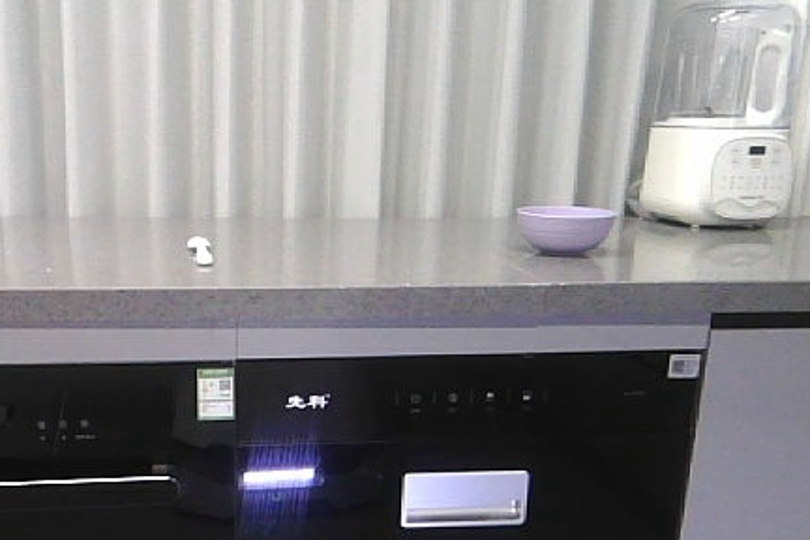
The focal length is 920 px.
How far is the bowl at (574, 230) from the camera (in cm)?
118.7
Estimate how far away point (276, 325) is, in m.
1.07
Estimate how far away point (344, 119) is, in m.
1.66
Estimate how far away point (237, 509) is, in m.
1.14
